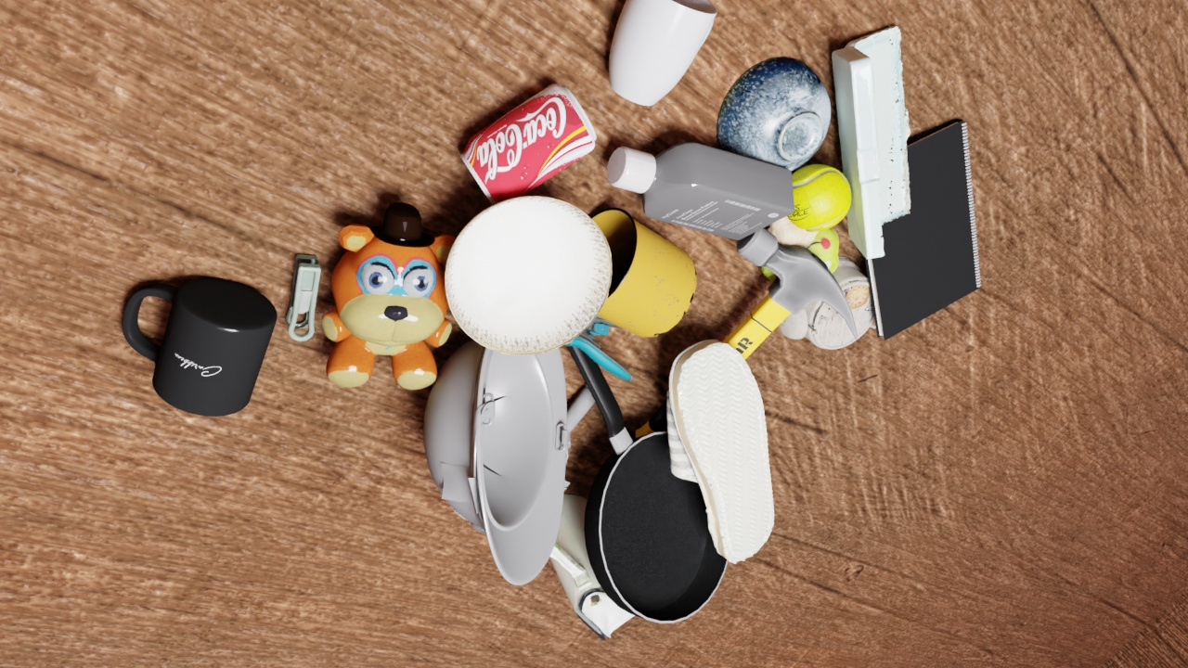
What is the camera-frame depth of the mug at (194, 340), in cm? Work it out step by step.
Edge pixels: (122, 328), (274, 328)
True size across the line of sight ≈ 12.6 cm
Size in the image = 274 − 122 = 152 px
Focal length ≈ 850 px
Depth = focal length × true size ÷ size in the image = 850 × 12.6 ÷ 152 = 70.5 cm
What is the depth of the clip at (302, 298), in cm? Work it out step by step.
Edge pixels: (308, 254), (299, 341)
True size across the line of sight ≈ 7.7 cm
Size in the image = √((308 − 299)² + (341 − 254)²) = 87 px
Depth = focal length × true size ÷ size in the image = 850 × 7.7 ÷ 87 = 75.2 cm
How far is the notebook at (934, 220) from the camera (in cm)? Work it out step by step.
Edge pixels: (963, 121), (886, 338)
True size across the line of sight ≈ 25.5 cm
Size in the image = √((963 − 886)² + (338 − 121)²) = 230 px
Depth = focal length × true size ÷ size in the image = 850 × 25.5 ÷ 230 = 94.2 cm
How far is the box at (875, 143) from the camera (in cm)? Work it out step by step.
Edge pixels: (863, 36), (881, 257)
True size across the line of sight ≈ 21.7 cm
Size in the image = √((881 − 863)² + (257 − 36)²) = 222 px
Depth = focal length × true size ÷ size in the image = 850 × 21.7 ÷ 222 = 83.1 cm
